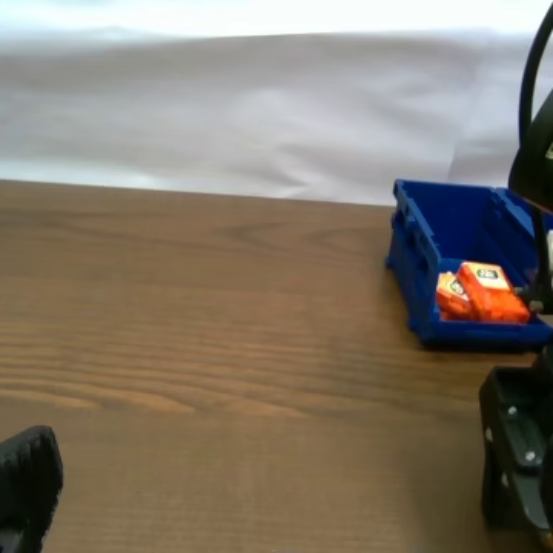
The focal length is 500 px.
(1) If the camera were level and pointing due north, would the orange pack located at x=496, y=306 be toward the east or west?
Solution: East.
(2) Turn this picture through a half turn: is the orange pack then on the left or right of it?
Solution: Left.
